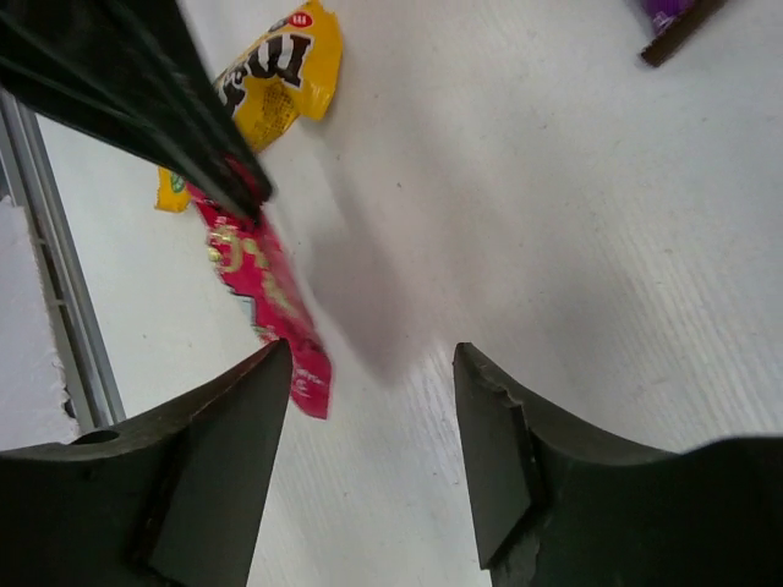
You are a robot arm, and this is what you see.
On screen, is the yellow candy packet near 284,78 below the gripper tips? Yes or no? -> No.
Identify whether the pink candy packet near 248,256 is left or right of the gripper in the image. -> Relative to the end effector, the pink candy packet near 248,256 falls on the left.
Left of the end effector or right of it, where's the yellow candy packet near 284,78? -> For alignment with the yellow candy packet near 284,78, the direction of travel is left.
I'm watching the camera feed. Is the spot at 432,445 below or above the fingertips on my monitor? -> The spot at 432,445 appears below the fingertips in the photo.
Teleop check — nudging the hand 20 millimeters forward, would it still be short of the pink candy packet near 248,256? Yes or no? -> Yes
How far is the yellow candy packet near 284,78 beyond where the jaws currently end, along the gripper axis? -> The remaining forward travel before the fingers are even with the yellow candy packet near 284,78 is 13.6 centimeters.
